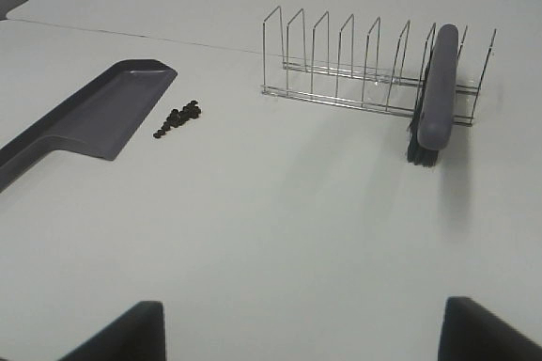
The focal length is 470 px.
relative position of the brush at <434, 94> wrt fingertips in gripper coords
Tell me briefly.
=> Shift 12.9 centimeters to the right, 1.6 centimeters up and 33.8 centimeters forward.
